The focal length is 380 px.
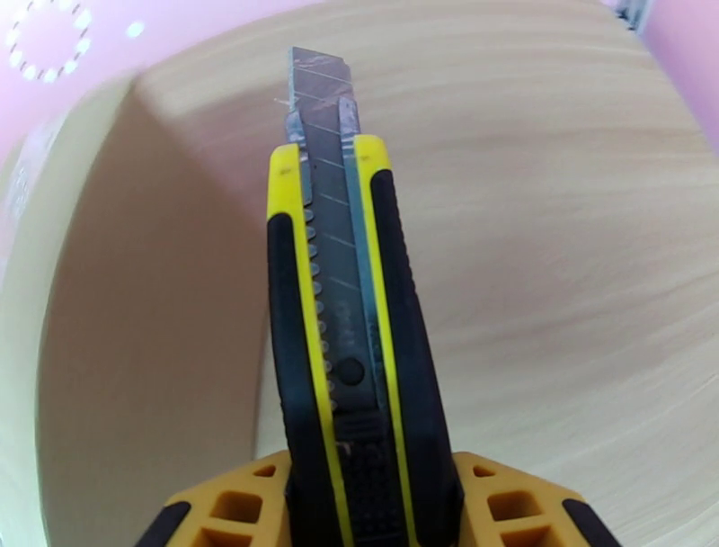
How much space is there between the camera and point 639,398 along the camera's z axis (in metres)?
0.192

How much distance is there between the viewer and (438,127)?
0.276m

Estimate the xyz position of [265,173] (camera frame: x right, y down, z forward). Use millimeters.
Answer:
(-85, -87, 286)

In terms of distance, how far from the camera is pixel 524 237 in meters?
0.239

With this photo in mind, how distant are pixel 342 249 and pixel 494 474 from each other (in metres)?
0.061

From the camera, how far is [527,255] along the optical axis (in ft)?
0.771

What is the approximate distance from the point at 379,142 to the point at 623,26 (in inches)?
19.22

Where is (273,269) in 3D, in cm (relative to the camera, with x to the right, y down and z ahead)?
(-2.1, -0.3, 7.8)

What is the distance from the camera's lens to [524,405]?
206 mm

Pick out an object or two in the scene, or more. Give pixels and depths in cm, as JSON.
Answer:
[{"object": "yellow-black utility knife", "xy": [347, 343], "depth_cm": 7.7}]

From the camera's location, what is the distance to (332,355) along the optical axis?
0.250ft

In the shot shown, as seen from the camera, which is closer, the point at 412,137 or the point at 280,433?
the point at 280,433

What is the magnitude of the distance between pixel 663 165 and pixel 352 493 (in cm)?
34.5

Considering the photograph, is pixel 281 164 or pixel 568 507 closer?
pixel 568 507

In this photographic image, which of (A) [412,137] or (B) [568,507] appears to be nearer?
(B) [568,507]

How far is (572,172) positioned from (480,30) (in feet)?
0.633

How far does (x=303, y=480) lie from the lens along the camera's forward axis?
6.7 cm

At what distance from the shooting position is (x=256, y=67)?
33.6 centimetres
